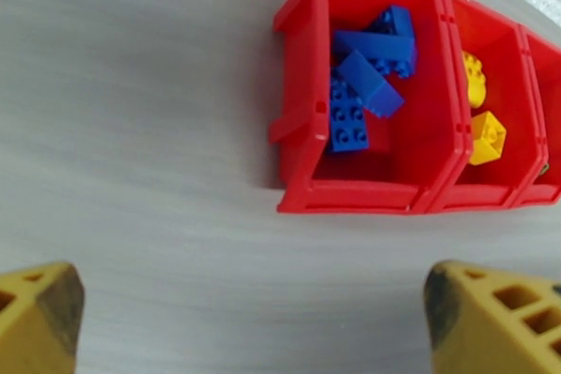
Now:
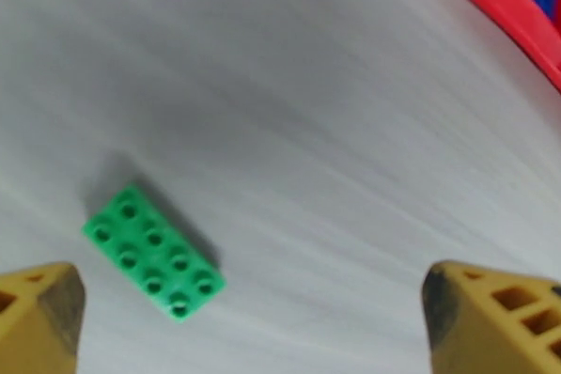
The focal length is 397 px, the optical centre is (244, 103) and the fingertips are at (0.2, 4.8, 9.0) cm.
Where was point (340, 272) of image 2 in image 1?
out of view
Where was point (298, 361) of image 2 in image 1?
out of view
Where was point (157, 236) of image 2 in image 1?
out of view
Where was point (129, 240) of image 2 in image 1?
out of view
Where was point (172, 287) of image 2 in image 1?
out of view
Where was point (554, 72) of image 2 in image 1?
[404, 211]
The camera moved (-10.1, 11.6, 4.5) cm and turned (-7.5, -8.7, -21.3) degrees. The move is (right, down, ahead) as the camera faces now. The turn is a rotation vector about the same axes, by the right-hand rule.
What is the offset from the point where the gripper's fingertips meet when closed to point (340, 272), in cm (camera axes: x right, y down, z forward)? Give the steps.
Match in image 1: out of view, so can't triangulate
Depth by eye ≈ 20.0 cm
Right of the camera ≈ 5.4 cm
Down from the camera ≈ 9.4 cm
From the fingertips = (right, down, depth) − fingertips = (5.4, 9.4, 20.0) − (0.2, 4.8, 9.0) = (5.2, 4.6, 11.0) cm
Between the fingers? no
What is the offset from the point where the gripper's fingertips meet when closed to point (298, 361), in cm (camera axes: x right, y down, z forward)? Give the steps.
Match in image 1: out of view, so can't triangulate
Depth by eye ≈ 19.1 cm
Right of the camera ≈ 3.2 cm
Down from the camera ≈ 15.1 cm
From the fingertips = (right, down, depth) − fingertips = (3.2, 15.1, 19.1) − (0.2, 4.8, 9.0) = (3.0, 10.3, 10.1) cm
Between the fingers? no
